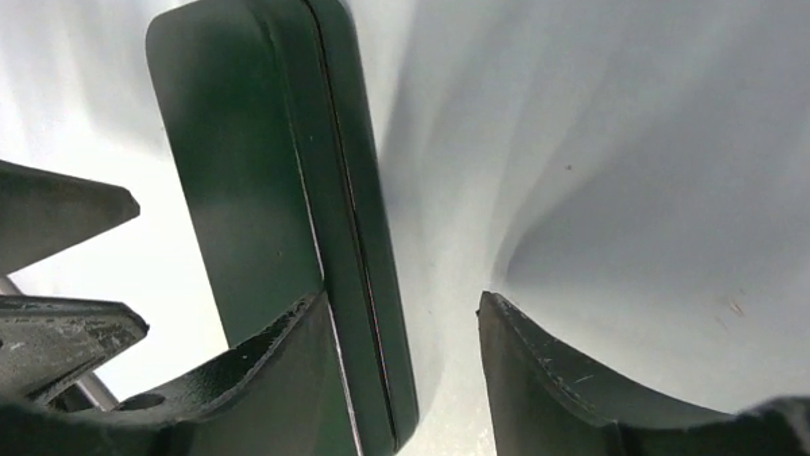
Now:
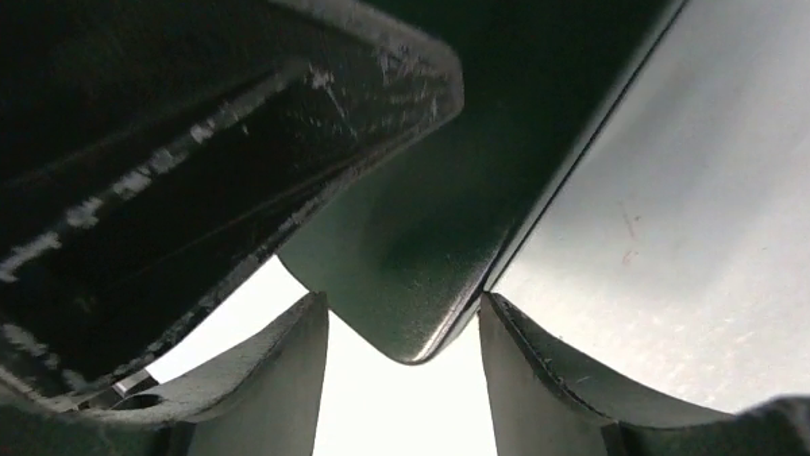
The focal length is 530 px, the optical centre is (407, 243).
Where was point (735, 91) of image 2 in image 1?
[428, 265]
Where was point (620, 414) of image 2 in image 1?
on the gripper
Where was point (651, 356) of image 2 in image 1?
[435, 445]
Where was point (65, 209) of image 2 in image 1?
out of view
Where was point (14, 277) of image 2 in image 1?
out of view
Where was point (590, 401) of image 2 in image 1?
on the gripper
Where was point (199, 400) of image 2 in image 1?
on the gripper
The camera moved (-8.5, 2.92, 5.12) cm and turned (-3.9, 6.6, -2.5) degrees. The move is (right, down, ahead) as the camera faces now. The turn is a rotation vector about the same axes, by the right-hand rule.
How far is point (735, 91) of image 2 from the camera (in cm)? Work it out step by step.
Match in image 1: (428, 265)
Lens distortion: small
With the camera's turn undone = (428, 265) rotated by (3.9, -6.6, 2.5) degrees = (367, 228)
Disparity in x = 367 - 735 = -368 px
Pixels from centre = 367 - 407 = -40 px
Depth = (focal length * move right - pixels from centre * move ahead) / disparity = (530 * (-8.5) - (-40) * 5.12) / (-368) = (-4505 - (-204.8)) / (-368) = -4300.2 / (-368) = 11.7 cm
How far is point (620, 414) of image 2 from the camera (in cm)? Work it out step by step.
Match in image 1: it moves with the camera, so can't triangulate
Depth: about 6.7 cm
